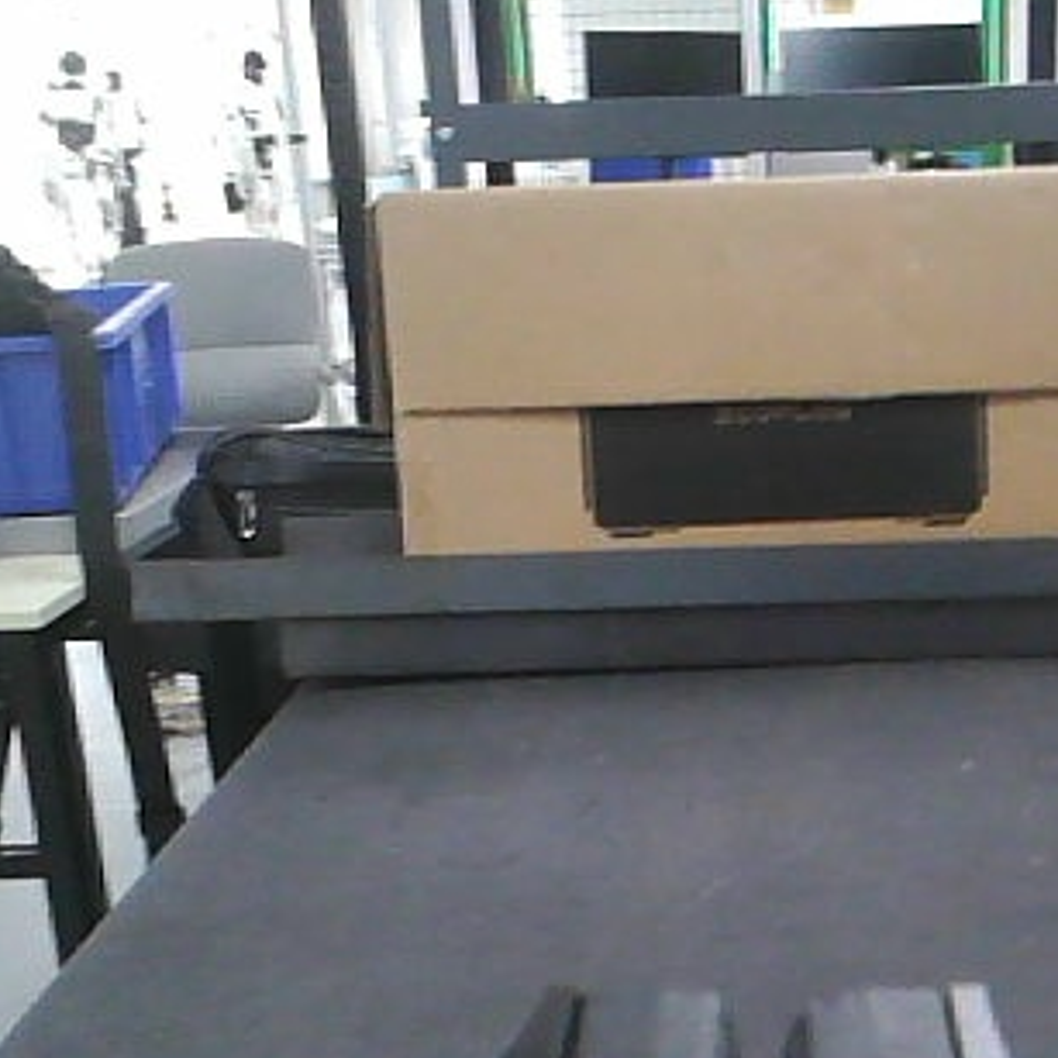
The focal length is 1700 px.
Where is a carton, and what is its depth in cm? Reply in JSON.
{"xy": [970, 304], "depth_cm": 99.6}
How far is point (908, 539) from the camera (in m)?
1.014
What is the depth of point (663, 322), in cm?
98.8
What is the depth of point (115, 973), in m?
0.725
